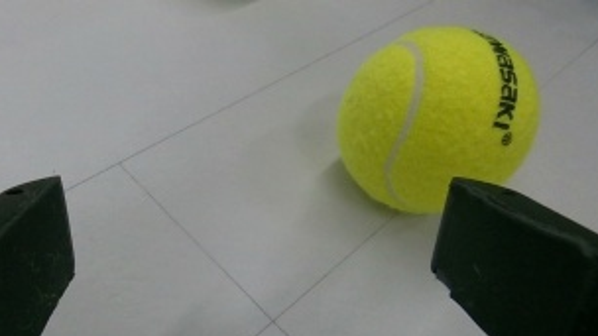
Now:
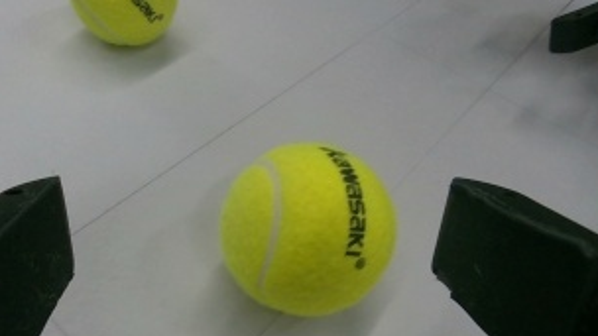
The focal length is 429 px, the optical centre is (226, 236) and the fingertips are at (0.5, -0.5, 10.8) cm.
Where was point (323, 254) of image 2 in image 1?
[469, 123]
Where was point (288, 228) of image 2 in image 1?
[432, 95]
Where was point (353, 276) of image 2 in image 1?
[497, 152]
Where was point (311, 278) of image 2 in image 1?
[453, 150]
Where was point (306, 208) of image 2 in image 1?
[453, 73]
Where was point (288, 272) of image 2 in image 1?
[427, 143]
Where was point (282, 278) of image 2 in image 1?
[419, 151]
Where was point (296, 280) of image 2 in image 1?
[434, 153]
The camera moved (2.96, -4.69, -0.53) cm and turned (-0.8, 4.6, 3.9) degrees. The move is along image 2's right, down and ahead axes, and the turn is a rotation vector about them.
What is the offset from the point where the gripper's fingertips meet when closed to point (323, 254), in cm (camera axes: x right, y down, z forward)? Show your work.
Same point in image 1: (469, 123)
Lens distortion: small
With the camera's turn undone = (469, 123) rotated by (0.8, -4.6, -3.9) degrees = (418, 107)
Parallax in y = 107 - 254 = -147 px
Pixels from centre = 107 - 236 = -129 px
Depth = (focal length * move down - pixels from centre * move ahead) / parallax = (429 * (-4.69) - (-129) * (-0.53)) / (-147) = (-2012.01 - 68.37) / (-147) = -2080.38 / (-147) = 14.2 cm
Right of the camera = (x - centre x) * depth / focal length = (323 - 226) * 14.2 / 429 = 3.2 cm
Down from the camera = (y - centre y) * depth / focal length = (254 - 236) * 14.2 / 429 = 0.6 cm
Offset = (right, down, depth) - fingertips = (3.2, 0.6, 14.2) - (0.5, -0.5, 10.8) = (2.7, 1.1, 3.4) cm
Is that point where the fingertips would close? no
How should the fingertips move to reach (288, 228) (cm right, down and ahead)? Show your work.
Same point in image 1: (432, 95)
Lens distortion: small
With the camera's turn undone = (432, 95) rotated by (0.8, -4.6, -3.9) degrees = (382, 81)
Parallax in y = 81 - 228 = -147 px
Pixels from centre = 81 - 236 = -155 px
Depth = (focal length * move down - pixels from centre * move ahead) / parallax = (429 * (-4.69) - (-155) * (-0.53)) / (-147) = (-2012.01 - 82.15) / (-147) = -2094.16 / (-147) = 14.2 cm
Right of the camera = (x - centre x) * depth / focal length = (288 - 226) * 14.2 / 429 = 2.1 cm
Down from the camera = (y - centre y) * depth / focal length = (228 - 236) * 14.2 / 429 = -0.3 cm
Offset = (right, down, depth) - fingertips = (2.1, -0.3, 14.2) - (0.5, -0.5, 10.8) = (1.6, 0.2, 3.4) cm
Is that point where the fingertips would close? no
